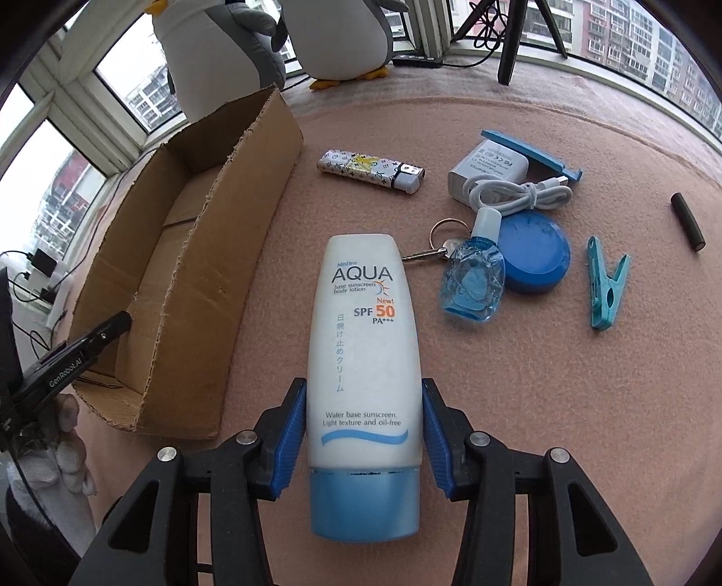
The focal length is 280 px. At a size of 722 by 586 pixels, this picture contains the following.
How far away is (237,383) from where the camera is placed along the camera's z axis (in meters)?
0.15

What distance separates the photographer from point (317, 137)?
0.728ft

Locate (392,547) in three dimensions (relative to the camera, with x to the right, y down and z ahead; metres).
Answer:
(0.015, 0.115, 0.100)

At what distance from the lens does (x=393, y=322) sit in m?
0.11

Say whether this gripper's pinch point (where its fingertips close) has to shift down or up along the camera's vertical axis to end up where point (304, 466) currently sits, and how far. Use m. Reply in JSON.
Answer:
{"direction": "down", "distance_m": 0.042}

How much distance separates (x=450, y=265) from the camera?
0.426ft

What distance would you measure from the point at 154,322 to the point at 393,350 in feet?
0.66

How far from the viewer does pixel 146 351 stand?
17.7cm

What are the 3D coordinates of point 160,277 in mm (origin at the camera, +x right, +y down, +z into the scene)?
(-184, -32, 204)

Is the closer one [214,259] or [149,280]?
[214,259]

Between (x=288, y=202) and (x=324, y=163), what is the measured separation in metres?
0.04

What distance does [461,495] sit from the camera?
2.45 inches

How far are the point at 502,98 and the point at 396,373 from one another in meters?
0.29

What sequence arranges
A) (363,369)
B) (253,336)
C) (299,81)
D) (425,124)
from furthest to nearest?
1. (299,81)
2. (425,124)
3. (253,336)
4. (363,369)

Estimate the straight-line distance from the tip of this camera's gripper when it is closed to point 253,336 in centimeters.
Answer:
7.6

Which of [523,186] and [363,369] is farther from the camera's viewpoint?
[523,186]

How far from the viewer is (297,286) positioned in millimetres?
164

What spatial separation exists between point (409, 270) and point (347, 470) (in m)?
0.11

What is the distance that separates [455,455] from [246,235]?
0.16 meters

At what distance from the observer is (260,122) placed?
145mm

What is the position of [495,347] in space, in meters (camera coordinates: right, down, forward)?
(0.065, 0.017, 0.124)

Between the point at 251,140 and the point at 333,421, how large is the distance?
0.545ft

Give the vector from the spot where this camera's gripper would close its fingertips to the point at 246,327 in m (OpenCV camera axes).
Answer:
(-0.074, -0.028, 0.034)

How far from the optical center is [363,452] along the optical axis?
0.287 feet

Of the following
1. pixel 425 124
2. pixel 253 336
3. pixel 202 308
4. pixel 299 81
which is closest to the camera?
pixel 202 308

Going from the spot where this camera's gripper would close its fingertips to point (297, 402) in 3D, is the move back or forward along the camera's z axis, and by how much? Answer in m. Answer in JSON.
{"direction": "back", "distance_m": 0.032}

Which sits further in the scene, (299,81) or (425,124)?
(299,81)
